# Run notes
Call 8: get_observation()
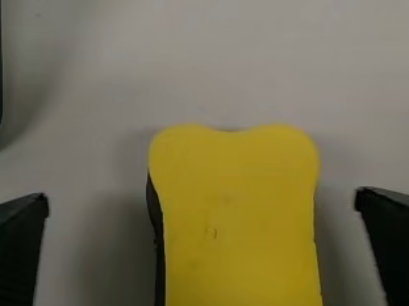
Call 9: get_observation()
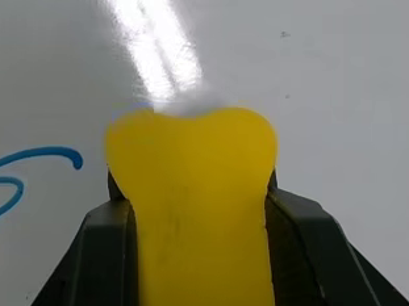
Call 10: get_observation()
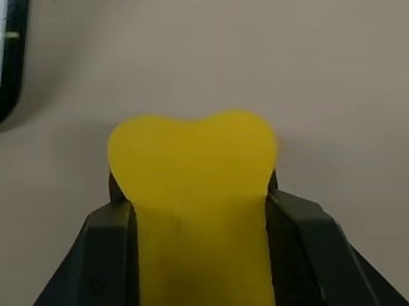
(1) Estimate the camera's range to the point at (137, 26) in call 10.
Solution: Looks like 0.125 m.
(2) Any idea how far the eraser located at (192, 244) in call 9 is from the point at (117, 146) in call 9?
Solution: Looks like 0.023 m.
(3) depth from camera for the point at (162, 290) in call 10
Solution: 0.089 m from the camera.
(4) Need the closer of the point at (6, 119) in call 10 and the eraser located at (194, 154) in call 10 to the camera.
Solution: Closer: the eraser located at (194, 154) in call 10
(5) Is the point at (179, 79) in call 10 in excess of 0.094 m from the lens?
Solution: Yes.
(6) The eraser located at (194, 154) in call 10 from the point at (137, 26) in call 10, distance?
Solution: Somewhere around 0.044 m.
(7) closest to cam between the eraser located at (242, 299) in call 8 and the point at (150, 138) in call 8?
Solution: The eraser located at (242, 299) in call 8 is closest.
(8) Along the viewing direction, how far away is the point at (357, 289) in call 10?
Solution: About 0.069 m.
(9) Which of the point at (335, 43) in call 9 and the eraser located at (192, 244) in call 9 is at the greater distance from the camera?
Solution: That would be the point at (335, 43) in call 9.
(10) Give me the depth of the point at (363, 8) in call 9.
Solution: 0.136 m or so.
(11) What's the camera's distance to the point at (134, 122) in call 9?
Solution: That's 0.099 m.
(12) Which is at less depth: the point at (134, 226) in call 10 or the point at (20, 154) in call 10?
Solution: The point at (134, 226) in call 10, by the look of it.
